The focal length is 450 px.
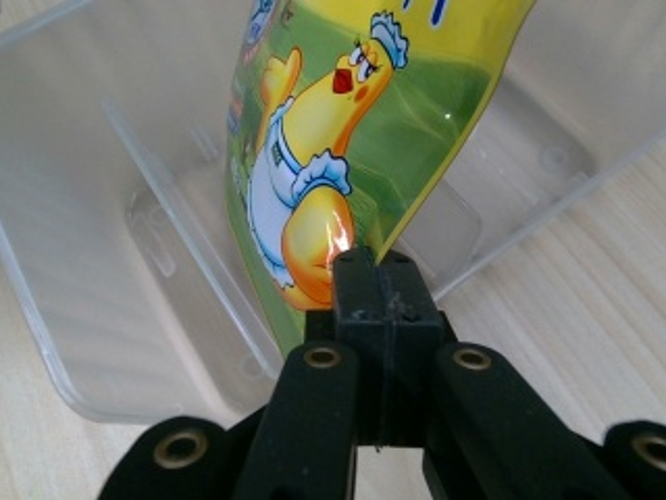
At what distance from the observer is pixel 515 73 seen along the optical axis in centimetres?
24.3

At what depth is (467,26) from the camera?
0.08 m

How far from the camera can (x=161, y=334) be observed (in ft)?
0.65

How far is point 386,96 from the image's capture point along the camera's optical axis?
9.0 cm

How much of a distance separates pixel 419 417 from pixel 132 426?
0.15 meters

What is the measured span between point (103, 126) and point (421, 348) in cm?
17.9

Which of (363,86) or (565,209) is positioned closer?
(363,86)

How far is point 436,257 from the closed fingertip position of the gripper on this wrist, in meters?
0.10

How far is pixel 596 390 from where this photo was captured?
0.18 metres

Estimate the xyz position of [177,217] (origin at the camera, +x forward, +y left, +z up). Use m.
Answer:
(0.219, 0.075, 0.016)

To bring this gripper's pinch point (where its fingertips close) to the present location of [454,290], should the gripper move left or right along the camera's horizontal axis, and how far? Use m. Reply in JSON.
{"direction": "right", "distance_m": 0.047}

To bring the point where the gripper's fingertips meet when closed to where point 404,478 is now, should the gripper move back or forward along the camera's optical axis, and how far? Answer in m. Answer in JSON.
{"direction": "forward", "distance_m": 0.060}

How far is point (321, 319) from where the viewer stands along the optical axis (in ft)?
0.29

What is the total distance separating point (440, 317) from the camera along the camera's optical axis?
0.08 meters

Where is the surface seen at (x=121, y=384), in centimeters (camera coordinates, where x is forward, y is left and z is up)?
(19.0, 9.0, -5.7)

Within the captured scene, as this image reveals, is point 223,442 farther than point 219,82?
No

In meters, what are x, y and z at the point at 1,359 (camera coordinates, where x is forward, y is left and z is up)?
(0.196, 0.147, -0.048)

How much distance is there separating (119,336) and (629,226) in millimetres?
237

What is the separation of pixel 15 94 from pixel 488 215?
0.20m

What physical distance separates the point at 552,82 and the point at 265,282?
0.19 m

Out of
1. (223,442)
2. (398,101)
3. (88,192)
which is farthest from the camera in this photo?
(88,192)

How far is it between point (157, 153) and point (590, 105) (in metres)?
0.21

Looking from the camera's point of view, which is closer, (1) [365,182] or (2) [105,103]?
(1) [365,182]

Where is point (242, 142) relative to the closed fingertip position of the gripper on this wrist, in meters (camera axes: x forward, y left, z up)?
(0.035, 0.036, 0.042)

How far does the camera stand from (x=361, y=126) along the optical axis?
0.309ft

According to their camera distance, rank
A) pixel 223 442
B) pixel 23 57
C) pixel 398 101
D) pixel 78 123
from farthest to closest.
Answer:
pixel 78 123, pixel 23 57, pixel 398 101, pixel 223 442

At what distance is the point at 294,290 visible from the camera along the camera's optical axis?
11.4 centimetres
